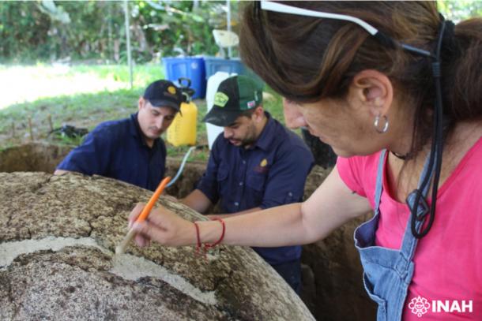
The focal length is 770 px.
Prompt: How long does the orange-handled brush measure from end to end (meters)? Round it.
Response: 0.2 meters

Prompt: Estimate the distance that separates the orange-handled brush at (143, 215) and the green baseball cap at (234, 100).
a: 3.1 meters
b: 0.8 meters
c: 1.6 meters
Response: b: 0.8 meters

